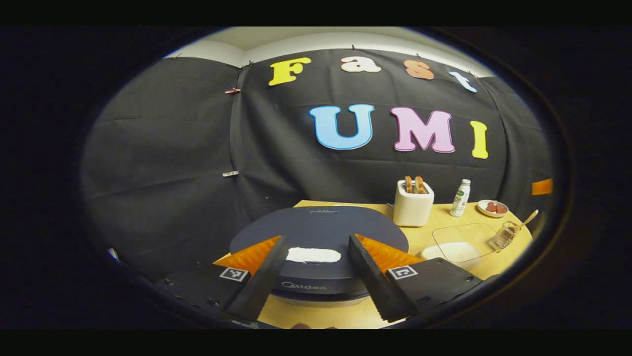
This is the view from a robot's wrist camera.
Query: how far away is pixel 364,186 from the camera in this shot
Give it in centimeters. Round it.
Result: Along the camera's viewing axis, pixel 364,186 is 83 centimeters out.
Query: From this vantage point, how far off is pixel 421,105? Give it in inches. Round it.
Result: Looking through the camera, pixel 421,105 is about 24 inches away.
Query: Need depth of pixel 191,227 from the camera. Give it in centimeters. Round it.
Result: From the viewpoint of this photo, pixel 191,227 is 63 centimeters away.
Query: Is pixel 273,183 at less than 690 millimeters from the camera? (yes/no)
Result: No.
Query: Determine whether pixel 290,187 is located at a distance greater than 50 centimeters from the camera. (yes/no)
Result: Yes.
